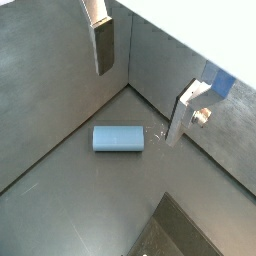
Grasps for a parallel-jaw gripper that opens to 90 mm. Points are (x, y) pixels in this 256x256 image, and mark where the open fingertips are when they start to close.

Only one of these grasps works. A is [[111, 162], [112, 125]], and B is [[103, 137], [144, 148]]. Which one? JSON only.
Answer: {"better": "A", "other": "finger_hits_object"}

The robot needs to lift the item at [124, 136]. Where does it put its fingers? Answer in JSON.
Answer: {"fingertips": [[114, 166], [116, 122]]}

